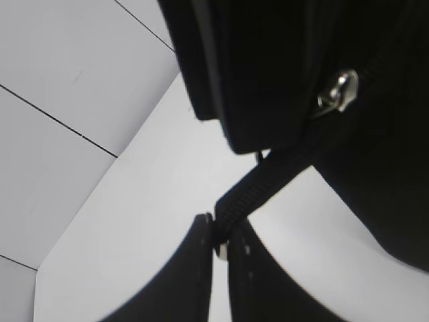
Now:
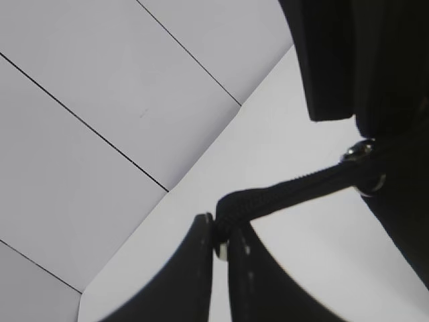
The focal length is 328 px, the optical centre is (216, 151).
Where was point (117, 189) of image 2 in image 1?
[59, 160]
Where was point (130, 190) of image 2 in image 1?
[74, 160]
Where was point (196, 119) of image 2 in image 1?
[138, 77]
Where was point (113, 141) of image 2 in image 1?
[46, 108]
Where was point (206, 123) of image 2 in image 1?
[149, 82]
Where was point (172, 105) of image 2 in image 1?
[109, 64]
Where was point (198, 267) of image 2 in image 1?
on the gripper
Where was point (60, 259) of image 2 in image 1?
[8, 240]
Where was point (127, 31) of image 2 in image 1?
out of view
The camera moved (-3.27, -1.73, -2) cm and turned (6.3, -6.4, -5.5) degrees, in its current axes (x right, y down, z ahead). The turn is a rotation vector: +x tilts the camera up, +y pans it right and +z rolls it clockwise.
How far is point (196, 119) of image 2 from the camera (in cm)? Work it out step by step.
Same point in image 1: (138, 77)
Lens distortion: small
With the camera's turn undone = (138, 77) rotated by (-6.3, 6.4, 5.5) degrees = (182, 110)
Parallax in x = 182 - 196 = -14 px
Pixels from centre = 182 - 216 = -34 px
Depth = (focal length × move right - pixels from centre × move ahead) / parallax = (328 × (-3.27) - (-34) × (-2)) / (-14) = (-1072.56 - 68) / (-14) = -1140.56 / (-14) = 81.5 cm
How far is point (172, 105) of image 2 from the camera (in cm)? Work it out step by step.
Same point in image 1: (109, 64)
Lens distortion: small
With the camera's turn undone = (109, 64) rotated by (-6.3, 6.4, 5.5) degrees = (157, 96)
Parallax in x = 157 - 172 = -15 px
Pixels from centre = 157 - 216 = -59 px
Depth = (focal length × move right - pixels from centre × move ahead) / parallax = (328 × (-3.27) - (-59) × (-2)) / (-15) = (-1072.56 - 118) / (-15) = -1190.56 / (-15) = 79.4 cm
